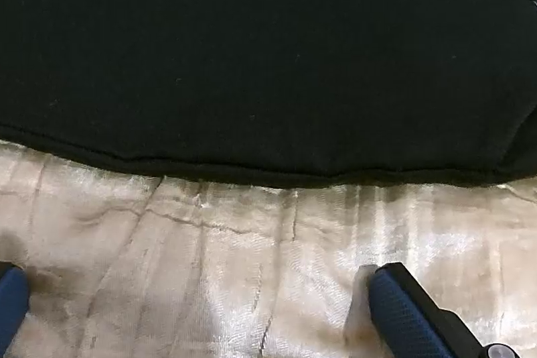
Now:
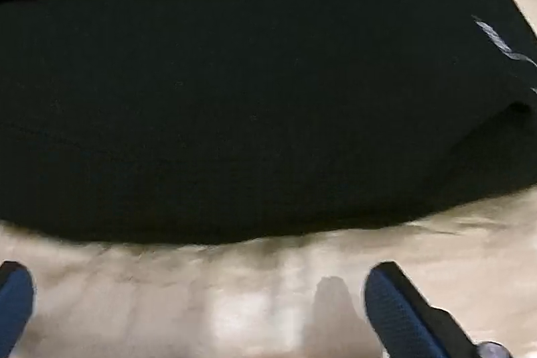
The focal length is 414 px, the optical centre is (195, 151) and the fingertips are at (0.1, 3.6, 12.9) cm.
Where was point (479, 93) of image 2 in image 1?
[536, 70]
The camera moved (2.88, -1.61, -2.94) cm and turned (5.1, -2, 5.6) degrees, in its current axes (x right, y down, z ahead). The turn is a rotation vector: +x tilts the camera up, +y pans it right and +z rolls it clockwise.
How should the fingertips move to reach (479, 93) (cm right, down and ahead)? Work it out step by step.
Same point in image 1: (536, 70)
Lens distortion: too large to triangulate
Estimated depth ~ 17.0 cm
Right of the camera ~ 14.2 cm
Down from the camera ~ -2.9 cm
From the fingertips = (right, down, depth) - fingertips = (14.2, -2.9, 17.0) - (0.1, 3.6, 12.9) = (14.1, -6.5, 4.1) cm
Between the fingers? no
